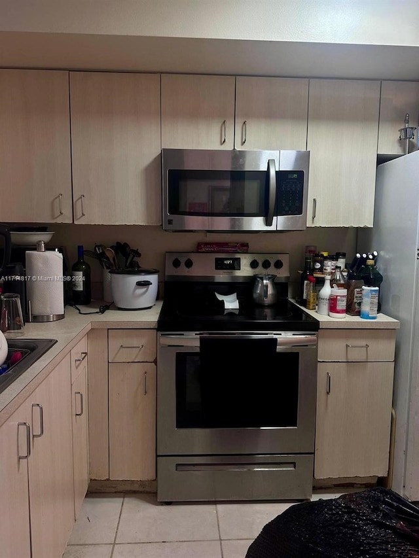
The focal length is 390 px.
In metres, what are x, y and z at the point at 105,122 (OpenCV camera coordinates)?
(-0.54, -0.82, 2.04)

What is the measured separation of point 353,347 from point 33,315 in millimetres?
1557

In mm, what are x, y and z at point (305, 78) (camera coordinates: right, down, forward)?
(511, -1068, 2084)

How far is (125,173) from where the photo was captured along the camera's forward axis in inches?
81.7

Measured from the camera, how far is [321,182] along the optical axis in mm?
2139

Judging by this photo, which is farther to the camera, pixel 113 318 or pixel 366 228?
pixel 366 228

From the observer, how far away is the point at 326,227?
7.75 ft

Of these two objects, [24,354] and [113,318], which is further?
[113,318]

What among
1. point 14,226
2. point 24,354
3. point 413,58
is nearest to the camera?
point 24,354

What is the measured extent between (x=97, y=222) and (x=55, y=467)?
1199 mm

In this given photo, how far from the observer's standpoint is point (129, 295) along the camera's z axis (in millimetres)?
2012

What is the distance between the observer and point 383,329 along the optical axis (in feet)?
6.35

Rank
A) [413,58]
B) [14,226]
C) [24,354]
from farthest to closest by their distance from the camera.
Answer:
[14,226], [413,58], [24,354]

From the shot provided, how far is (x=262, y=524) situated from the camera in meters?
1.80

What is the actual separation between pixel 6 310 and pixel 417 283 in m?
1.83

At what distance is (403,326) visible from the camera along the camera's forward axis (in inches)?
75.8

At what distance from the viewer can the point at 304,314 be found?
78.9 inches

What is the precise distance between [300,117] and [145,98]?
0.83 m

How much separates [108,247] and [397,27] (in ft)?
5.97

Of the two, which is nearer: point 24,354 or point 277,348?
point 24,354

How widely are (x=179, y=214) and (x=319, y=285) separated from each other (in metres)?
0.86

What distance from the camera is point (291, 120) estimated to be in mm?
2096

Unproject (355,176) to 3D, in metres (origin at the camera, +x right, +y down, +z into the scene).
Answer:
(0.80, -0.56, 2.14)
